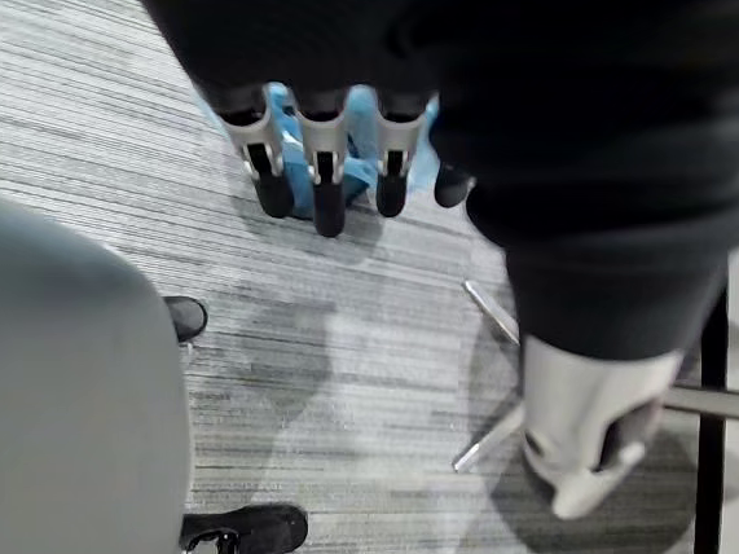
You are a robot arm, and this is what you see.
The distance between the camera and the spot at pixel (175,136) comes out to 552 mm.
The distance between the camera and the spot at pixel (407,535) comes out to 599 mm.
The distance between the camera and the spot at pixel (225,379) comes out to 532 mm.
The distance between the camera and the spot at pixel (243,542) comes out to 494 mm.
The distance between the camera and the spot at pixel (326,277) comes out to 602 mm.
The distance between the camera and the spot at pixel (331,209) comes out to 190 mm.
From where the picture was taken, the spot at pixel (148,118) is about 544 mm away.
distance from the spot at pixel (243,542) to the spot at pixel (148,118) is roughly 581 mm
